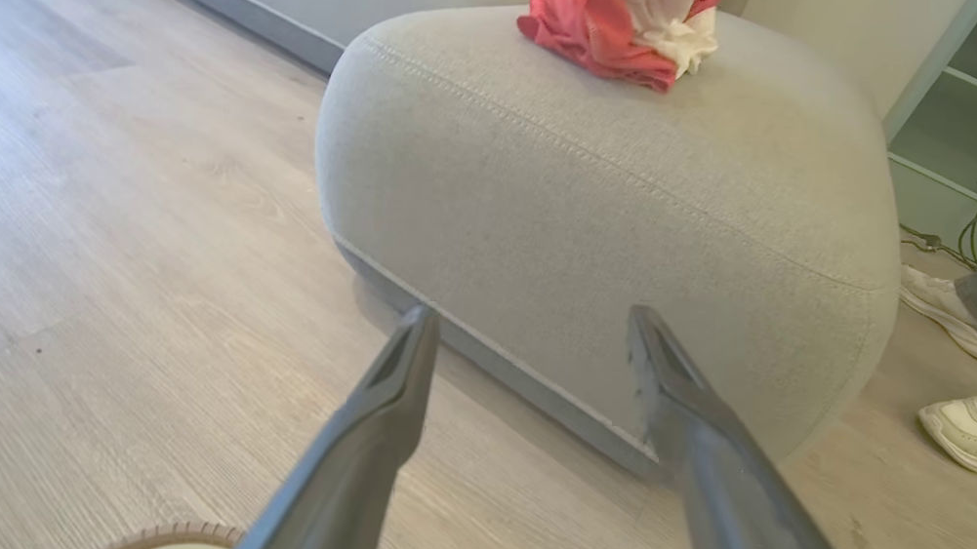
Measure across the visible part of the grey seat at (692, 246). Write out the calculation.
True size: about 55.5 cm
Edges: (330, 232), (899, 254)
Size in pixels = sqrt((899 - 330)^2 + (254 - 232)^2) = 569 px
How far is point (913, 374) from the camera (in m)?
0.866
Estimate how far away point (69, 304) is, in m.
0.526
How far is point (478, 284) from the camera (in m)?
0.463
